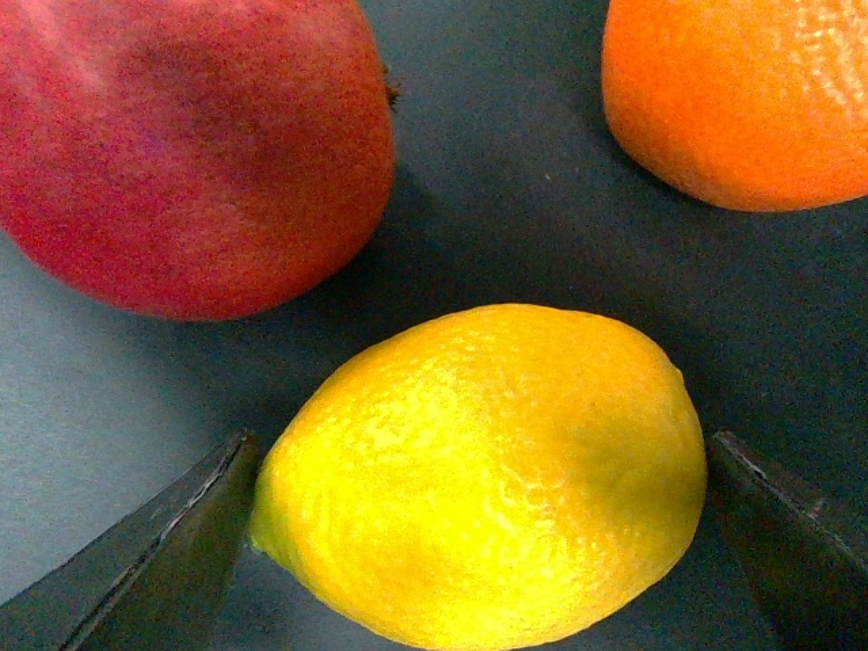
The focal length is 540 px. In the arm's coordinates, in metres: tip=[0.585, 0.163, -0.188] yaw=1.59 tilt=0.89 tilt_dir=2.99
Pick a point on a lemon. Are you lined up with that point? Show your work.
Lemon: at (482, 475)
Spot straight below the gripper: (476, 453)
Error right in the picture ≈ -0.005 m
Error up in the picture ≈ -0.007 m
Picture right, in the arm's axes = (cos(yaw), sin(yaw)) = (cos(1.59), sin(1.59)) = (-0.019, 1.000)
Picture up, in the arm's axes = (-sin(yaw), cos(yaw)) = (-1.000, -0.019)
Move = error right × picture right + error up × picture up = -0.005 × (-0.019, 1.000) + (-0.007) × (-1.000, -0.019) = (0.007, -0.005) m
Target = tip + move = (0.585, 0.163) + (0.007, -0.005) = (0.592, 0.158) m
Distance to move = √(0.007² + (-0.005)²) = 0.009 m
Lined up (within 0.02 m)? 0.009 < 0.02, so yes
